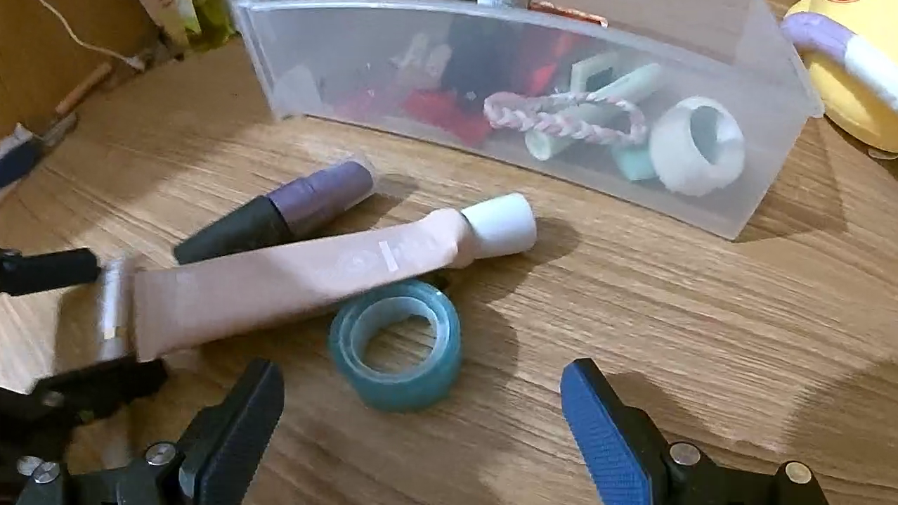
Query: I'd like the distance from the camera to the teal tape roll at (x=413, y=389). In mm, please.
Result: Its depth is about 118 millimeters.
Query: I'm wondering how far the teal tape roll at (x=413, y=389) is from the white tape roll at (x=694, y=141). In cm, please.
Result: Close to 12.7 centimeters.
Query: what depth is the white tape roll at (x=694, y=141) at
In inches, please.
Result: The camera is 5.1 inches from the white tape roll at (x=694, y=141).
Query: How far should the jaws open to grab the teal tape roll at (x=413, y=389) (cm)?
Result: Close to 3.7 centimeters.
